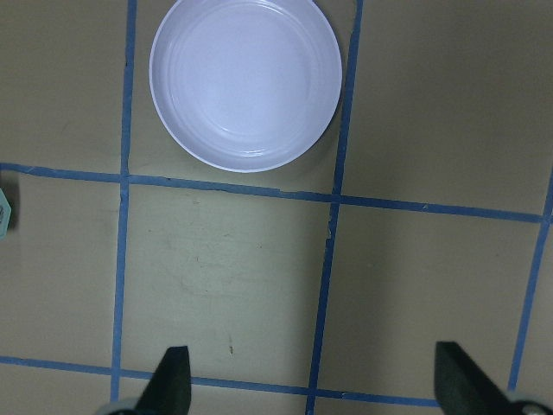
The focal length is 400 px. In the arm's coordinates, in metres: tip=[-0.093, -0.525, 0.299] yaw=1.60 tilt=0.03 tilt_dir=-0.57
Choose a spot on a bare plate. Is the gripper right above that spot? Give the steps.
Bare plate: pixel (247, 82)
Where the gripper would land: (294, 223)
Error right in the picture ~ -0.051 m
Error up in the picture ~ 0.159 m
Picture right, in the arm's axes = (cos(yaw), sin(yaw)) = (cos(1.60), sin(1.60)) = (-0.029, 1.000)
Picture up, in the arm's axes = (-sin(yaw), cos(yaw)) = (-1.000, -0.029)
Move = error right * picture right + error up * picture up = -0.051 * (-0.029, 1.000) + 0.159 * (-1.000, -0.029) = (-0.158, -0.056) m
Target = tip + move = (-0.093, -0.525) + (-0.158, -0.056) = (-0.251, -0.581) m
Length of the move = sqrt((-0.158)**2 + (-0.056)**2) = 0.168 m
Lined up (within 0.02 m)? 0.168 >= 0.02, so no
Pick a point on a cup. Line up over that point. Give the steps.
Cup: pixel (4, 215)
Where the gripper would land: (294, 223)
Error right in the picture ~ -0.331 m
Error up in the picture ~ 0.013 m
Picture right, in the arm's axes = (cos(yaw), sin(yaw)) = (cos(1.60), sin(1.60)) = (-0.029, 1.000)
Picture up, in the arm's axes = (-sin(yaw), cos(yaw)) = (-1.000, -0.029)
Move = error right * picture right + error up * picture up = -0.331 * (-0.029, 1.000) + 0.013 * (-1.000, -0.029) = (-0.003, -0.331) m
Target = tip + move = (-0.093, -0.525) + (-0.003, -0.331) = (-0.096, -0.856) m
Length of the move = sqrt((-0.003)**2 + (-0.331)**2) = 0.331 m
Lined up before the move (within 0.02 m)? 0.331 >= 0.02, so no
